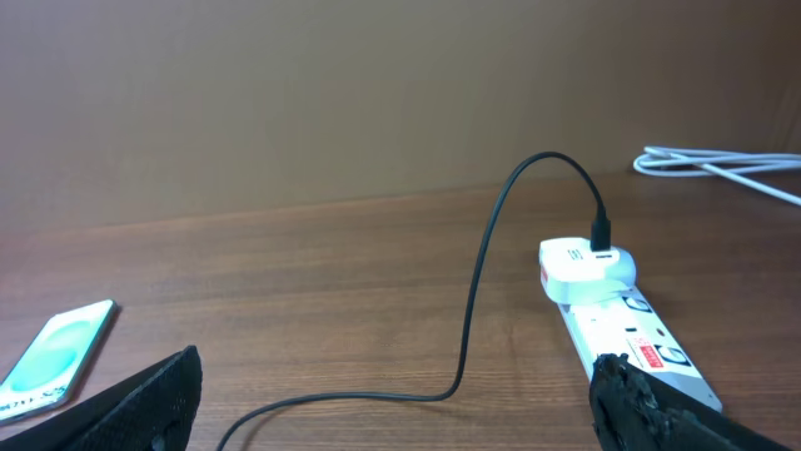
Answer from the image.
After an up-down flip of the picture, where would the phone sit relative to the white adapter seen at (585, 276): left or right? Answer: Left
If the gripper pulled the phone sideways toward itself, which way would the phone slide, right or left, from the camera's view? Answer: Right
